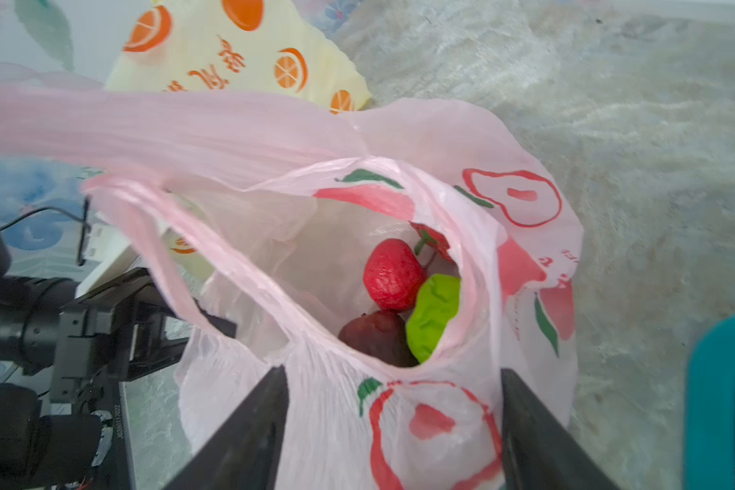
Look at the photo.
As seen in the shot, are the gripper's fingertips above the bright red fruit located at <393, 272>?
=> No.
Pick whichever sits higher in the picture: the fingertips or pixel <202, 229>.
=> Pixel <202, 229>.
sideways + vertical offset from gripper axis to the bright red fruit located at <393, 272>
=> 0.2 inches to the left, then 3.0 inches down.
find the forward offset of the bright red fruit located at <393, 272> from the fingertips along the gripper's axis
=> 5.9 inches.
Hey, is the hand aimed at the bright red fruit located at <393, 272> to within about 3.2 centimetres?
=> No.
